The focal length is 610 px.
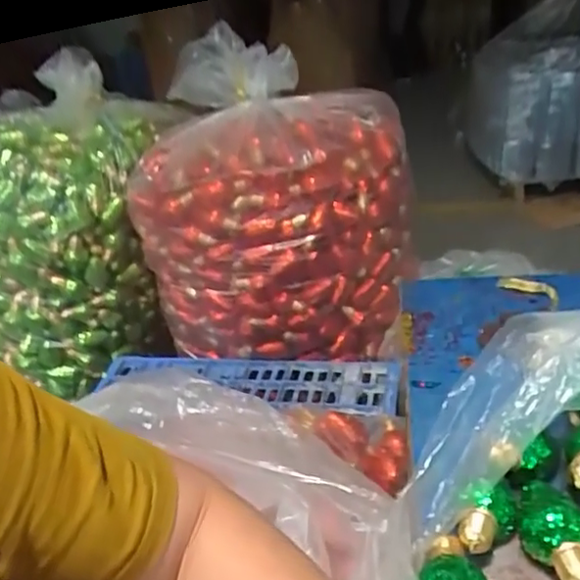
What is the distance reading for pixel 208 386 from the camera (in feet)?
2.69

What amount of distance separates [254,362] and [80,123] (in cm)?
62.0

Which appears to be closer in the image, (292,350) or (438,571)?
(438,571)

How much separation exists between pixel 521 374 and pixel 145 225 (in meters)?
0.85

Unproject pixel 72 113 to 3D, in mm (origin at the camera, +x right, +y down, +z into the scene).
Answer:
(-463, -376, 1295)

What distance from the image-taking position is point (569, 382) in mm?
486

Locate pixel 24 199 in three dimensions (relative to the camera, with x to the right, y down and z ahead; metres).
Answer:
(-0.522, -0.179, 1.202)

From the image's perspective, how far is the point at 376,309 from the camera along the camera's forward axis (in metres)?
1.25

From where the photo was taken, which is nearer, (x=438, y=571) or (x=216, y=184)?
(x=438, y=571)

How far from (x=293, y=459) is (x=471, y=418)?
0.33 metres

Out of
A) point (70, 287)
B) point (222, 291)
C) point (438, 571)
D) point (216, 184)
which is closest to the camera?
point (438, 571)

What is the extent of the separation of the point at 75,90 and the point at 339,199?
25.64 inches

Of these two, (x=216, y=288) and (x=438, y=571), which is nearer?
(x=438, y=571)

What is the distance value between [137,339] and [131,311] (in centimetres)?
7.1

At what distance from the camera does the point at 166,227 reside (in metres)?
1.11

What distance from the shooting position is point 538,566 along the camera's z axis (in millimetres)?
476

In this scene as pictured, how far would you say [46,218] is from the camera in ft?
3.96

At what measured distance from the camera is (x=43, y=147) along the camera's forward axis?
1.24m

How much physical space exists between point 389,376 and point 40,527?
0.95 meters

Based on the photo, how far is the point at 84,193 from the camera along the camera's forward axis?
122.8 cm

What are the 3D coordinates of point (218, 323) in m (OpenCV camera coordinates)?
(-0.142, 0.068, 1.219)

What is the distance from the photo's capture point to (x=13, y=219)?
1221 mm

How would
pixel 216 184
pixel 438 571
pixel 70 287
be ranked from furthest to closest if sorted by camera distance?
pixel 70 287 → pixel 216 184 → pixel 438 571
